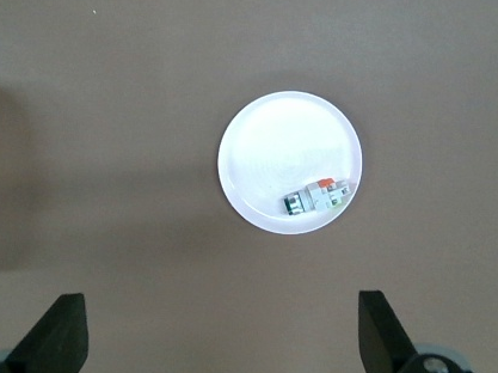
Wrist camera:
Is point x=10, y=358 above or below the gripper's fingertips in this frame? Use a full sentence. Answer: In the frame, point x=10, y=358 is below the gripper's fingertips.
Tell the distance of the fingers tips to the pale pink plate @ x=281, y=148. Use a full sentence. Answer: The separation between the fingertips and the pale pink plate measures 44.3 cm.
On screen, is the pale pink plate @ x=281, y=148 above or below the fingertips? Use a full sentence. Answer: In the 2D image, the pale pink plate @ x=281, y=148 is above the fingertips.
